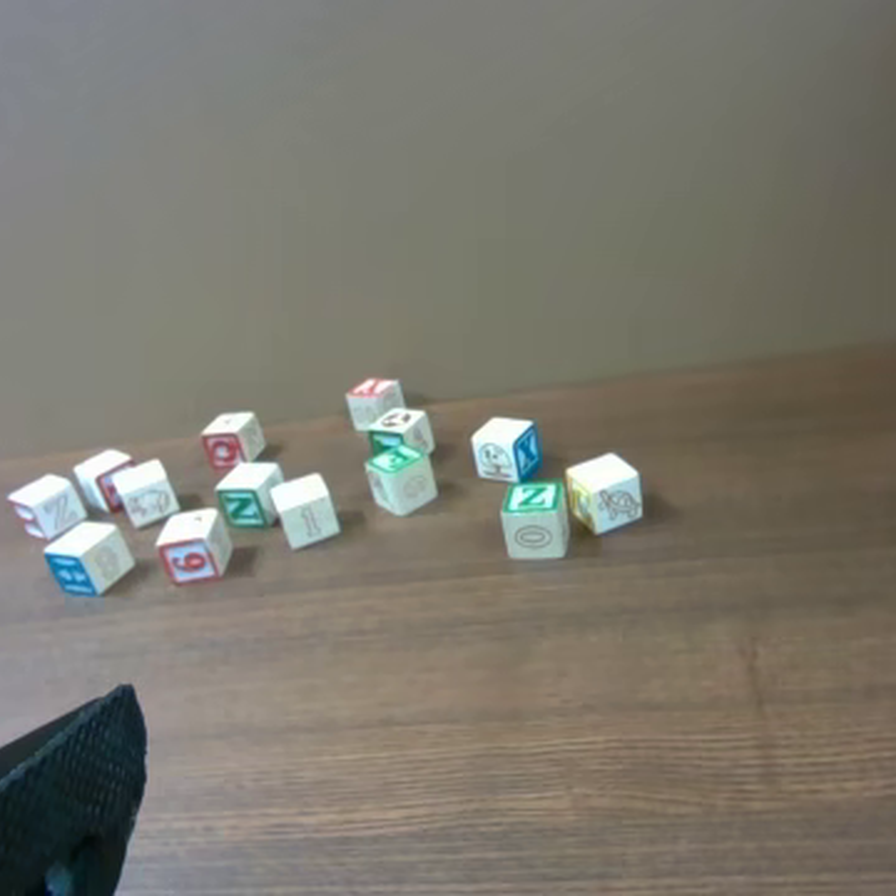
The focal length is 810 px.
Q: If the baseball cube at column 190, row 546 switched sides relative to the gripper, would it end up on the camera's right?
A: Yes.
Q: In the camera image, with column numbers increasing rightward, does the green-faced cube at column 401, row 481 have a larger or smaller column number than the gripper?
A: Smaller.
Q: If the camera were centred on the baseball cube at column 190, row 546 and should pan to centre the green-faced cube at column 401, row 481, which pan direction would be an error, right or left?
A: Left.
